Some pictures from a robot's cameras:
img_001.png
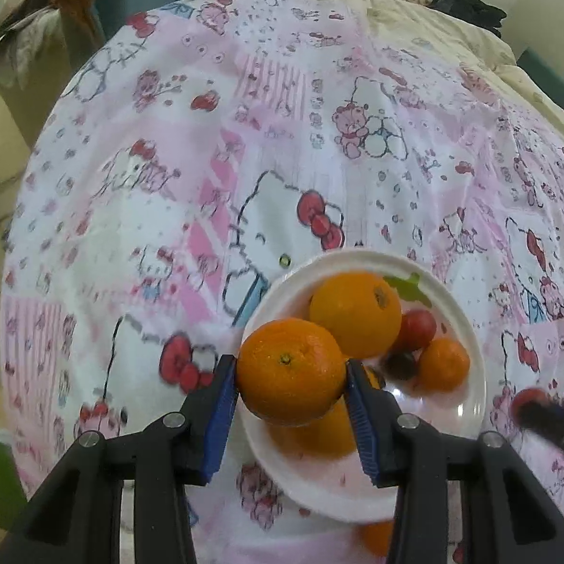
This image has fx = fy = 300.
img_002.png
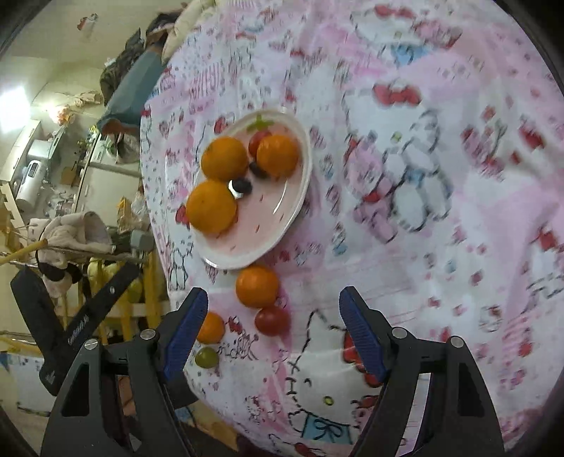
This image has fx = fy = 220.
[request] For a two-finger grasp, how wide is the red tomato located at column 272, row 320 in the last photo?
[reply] Around 34 mm across.
